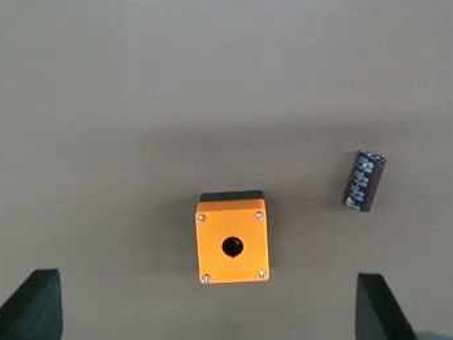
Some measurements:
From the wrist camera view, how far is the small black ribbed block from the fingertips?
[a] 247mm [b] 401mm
b

